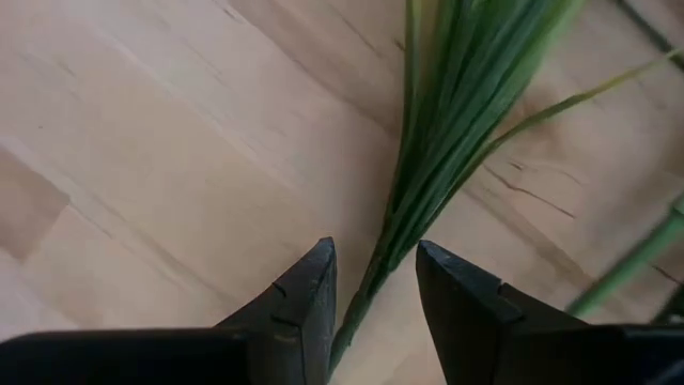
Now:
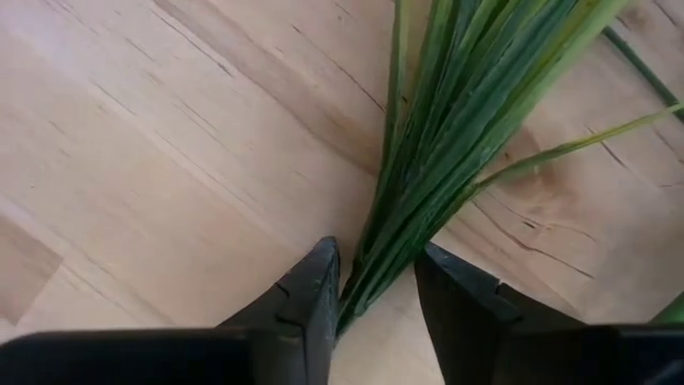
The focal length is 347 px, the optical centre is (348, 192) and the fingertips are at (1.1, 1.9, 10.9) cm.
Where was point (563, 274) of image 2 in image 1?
[547, 214]
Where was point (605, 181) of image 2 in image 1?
[590, 126]
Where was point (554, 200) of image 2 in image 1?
[540, 142]
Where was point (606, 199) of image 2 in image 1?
[589, 143]
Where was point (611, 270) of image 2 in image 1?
[592, 210]
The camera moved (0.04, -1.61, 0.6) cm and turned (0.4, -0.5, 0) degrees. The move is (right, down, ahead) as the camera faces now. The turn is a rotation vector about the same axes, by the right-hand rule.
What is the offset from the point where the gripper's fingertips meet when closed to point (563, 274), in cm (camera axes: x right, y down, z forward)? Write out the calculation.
In image 1: (547, 214)
Lens distortion: small
Without the rotation = (547, 214) rotated by (-0.4, 0.5, 0) degrees = (551, 217)
Disparity in y = 217 - 274 = -57 px
Pixels from centre = 217 - 192 = 25 px
Depth = (focal length * move down - pixels from centre * move ahead) / disparity = (347 * (-1.61) - 25 * 0.6) / (-57) = (-558.67 - 15) / (-57) = -573.67 / (-57) = 10.1 cm
Right of the camera = (x - centre x) * depth / focal length = (563 - 348) * 10.1 / 347 = 6.3 cm
Down from the camera = (y - centre y) * depth / focal length = (274 - 192) * 10.1 / 347 = 2.4 cm
Offset = (right, down, depth) - fingertips = (6.3, 2.4, 10.1) - (1.1, 1.9, 10.9) = (5.2, 0.5, -0.8) cm
Between the fingers? no
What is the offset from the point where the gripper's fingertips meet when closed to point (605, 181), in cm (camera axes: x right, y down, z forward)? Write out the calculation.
In image 1: (590, 126)
Lens distortion: small
Without the rotation = (590, 126) rotated by (-0.4, 0.5, 0) degrees = (594, 128)
Disparity in y = 128 - 181 = -53 px
Pixels from centre = 128 - 192 = -64 px
Depth = (focal length * move down - pixels from centre * move ahead) / disparity = (347 * (-1.61) - (-64) * 0.6) / (-53) = (-558.67 - (-38.4)) / (-53) = -520.27 / (-53) = 9.8 cm
Right of the camera = (x - centre x) * depth / focal length = (605 - 348) * 9.8 / 347 = 7.3 cm
Down from the camera = (y - centre y) * depth / focal length = (181 - 192) * 9.8 / 347 = -0.3 cm
Offset = (right, down, depth) - fingertips = (7.3, -0.3, 9.8) - (1.1, 1.9, 10.9) = (6.2, -2.2, -1.1) cm
Between the fingers? no
